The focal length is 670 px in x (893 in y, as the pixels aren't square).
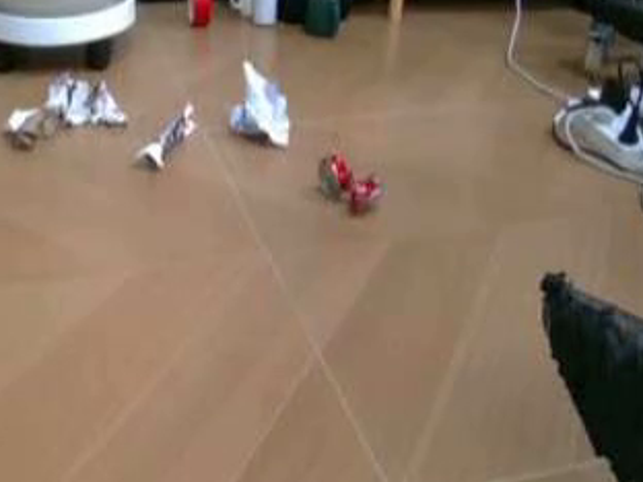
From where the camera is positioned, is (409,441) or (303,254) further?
(303,254)

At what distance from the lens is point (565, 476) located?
734 mm

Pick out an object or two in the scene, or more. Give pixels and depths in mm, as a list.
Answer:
- red wrapper (347,178): 1113 mm

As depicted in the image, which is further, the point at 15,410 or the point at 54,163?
the point at 54,163

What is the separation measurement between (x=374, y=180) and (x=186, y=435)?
0.529 metres

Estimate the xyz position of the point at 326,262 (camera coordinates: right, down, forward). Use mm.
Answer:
(3, 24, 986)

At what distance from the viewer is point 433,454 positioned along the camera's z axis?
0.731 meters

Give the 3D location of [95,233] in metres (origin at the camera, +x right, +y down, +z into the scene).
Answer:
(-0.345, -0.010, 0.977)

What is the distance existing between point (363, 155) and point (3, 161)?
663 millimetres

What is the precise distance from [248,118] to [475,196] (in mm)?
422

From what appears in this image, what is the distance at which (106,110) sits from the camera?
128.5 cm

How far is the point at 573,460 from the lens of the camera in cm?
75.7

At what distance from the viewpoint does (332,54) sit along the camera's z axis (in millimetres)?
1725

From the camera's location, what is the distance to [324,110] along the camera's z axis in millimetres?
1430

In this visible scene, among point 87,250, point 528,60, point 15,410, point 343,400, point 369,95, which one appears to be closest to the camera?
point 15,410

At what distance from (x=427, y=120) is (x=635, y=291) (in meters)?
0.526

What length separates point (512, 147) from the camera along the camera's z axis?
137.6 centimetres

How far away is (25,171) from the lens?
1.101 m
